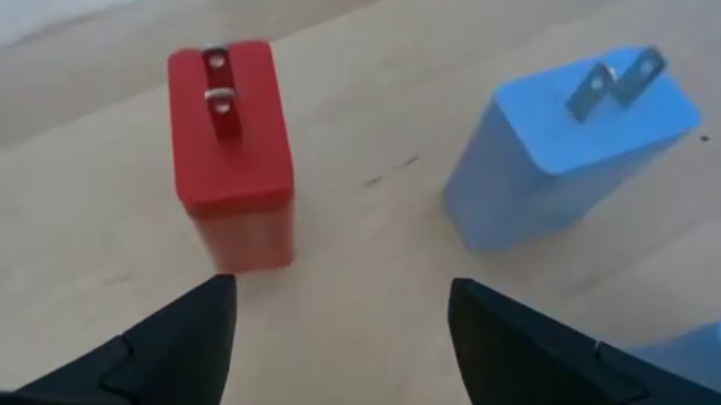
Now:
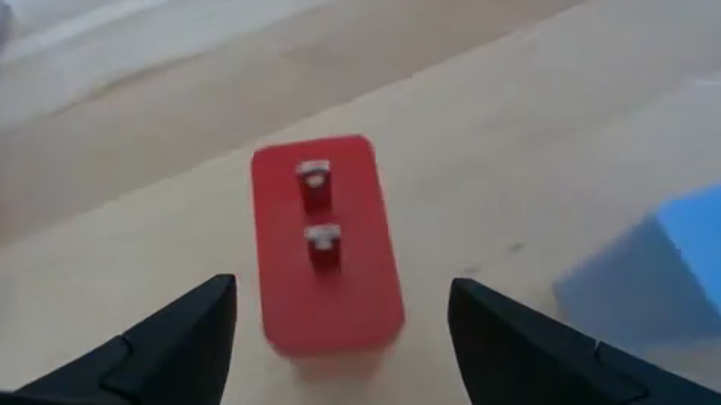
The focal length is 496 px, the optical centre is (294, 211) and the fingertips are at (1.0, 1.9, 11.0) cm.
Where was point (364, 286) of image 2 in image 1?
[261, 154]
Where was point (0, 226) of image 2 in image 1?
out of view
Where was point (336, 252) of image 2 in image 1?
[236, 123]
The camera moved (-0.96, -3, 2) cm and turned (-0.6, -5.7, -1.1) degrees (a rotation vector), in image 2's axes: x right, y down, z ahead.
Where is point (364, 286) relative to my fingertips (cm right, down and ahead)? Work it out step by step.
Match in image 1: (261, 154)
Lens distortion: small
Corrected for the turn = (261, 154) rotated by (0.6, 5.7, 1.1) degrees = (312, 149)
Disparity in y = 149 - 286 = -137 px
Pixels from centre = 149 - 211 = -62 px
Depth = (focal length * move down - pixels from centre * move ahead) / disparity = (496 * (-3) - (-62) * 2) / (-137) = (-1488 - (-124)) / (-137) = -1364 / (-137) = 10.0 cm
Right of the camera = (x - centre x) * depth / focal length = (364 - 294) * 10.0 / 496 = 1.4 cm
Down from the camera = (y - centre y) * depth / focal length = (286 - 211) * 10.0 / 496 = 1.5 cm
Offset = (right, down, depth) - fingertips = (1.4, 1.5, 10.0) - (1.0, 1.9, 11.0) = (0.4, -0.4, -1.0) cm
Between the fingers? yes
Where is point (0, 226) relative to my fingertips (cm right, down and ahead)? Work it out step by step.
Match in image 1: out of view, so can't triangulate
Depth by eye ~ 17.3 cm
Right of the camera = (x - centre x) * depth / focal length = (0 - 294) * 17.3 / 496 = -10.3 cm
Down from the camera = (y - centre y) * depth / focal length = (226 - 211) * 17.3 / 496 = 0.5 cm
Offset = (right, down, depth) - fingertips = (-10.3, 0.5, 17.3) - (1.0, 1.9, 11.0) = (-11.3, -1.4, 6.3) cm
Between the fingers? no
